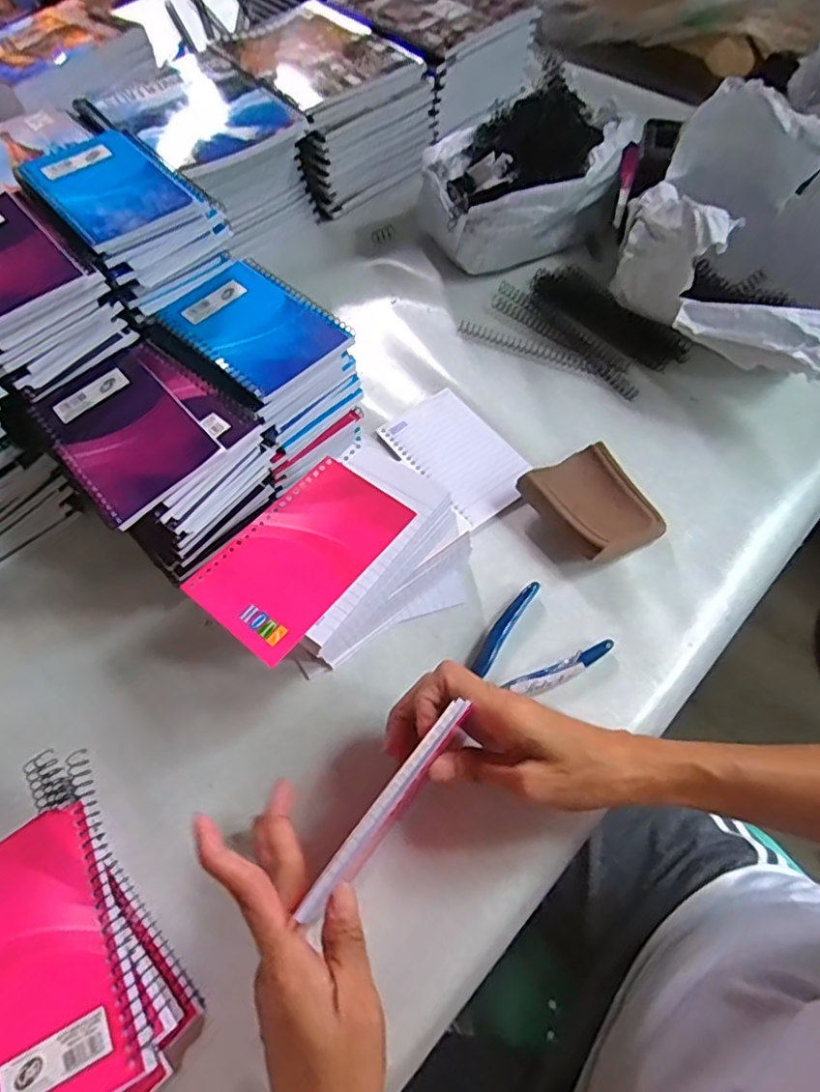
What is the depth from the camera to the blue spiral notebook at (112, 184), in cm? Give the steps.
Edges: (19, 167), (204, 202)
True span parallel to the image plane ≈ 13.7 cm
Span in the image = √((204 - 19)² + (202 - 167)²) = 188 px
Focal length ≈ 600 px
Depth = focal length × true span / span in the image = 600 × 13.7 / 188 = 43.7 cm
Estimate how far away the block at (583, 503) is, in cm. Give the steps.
Edges: (557, 463), (630, 554)
True span parallel to the image plane ≈ 9.0 cm
Span in the image = √((630 - 557)² + (554 - 463)²) = 117 px
Depth = focal length × true span / span in the image = 600 × 9.0 / 117 = 46.2 cm
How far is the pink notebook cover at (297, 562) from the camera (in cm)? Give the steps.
Edges: (365, 478), (226, 629)
True span parallel to the image plane ≈ 12.8 cm
Span in the image = √((365 - 226)² + (629 - 478)²) = 205 px
Depth = focal length × true span / span in the image = 600 × 12.8 / 205 = 37.5 cm
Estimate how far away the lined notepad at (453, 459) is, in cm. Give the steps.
Edges: (410, 408), (511, 505)
True span parallel to the image plane ≈ 11.8 cm
Span in the image = √((511 - 410)² + (505 - 408)²) = 140 px
Depth = focal length × true span / span in the image = 600 × 11.8 / 140 = 50.6 cm
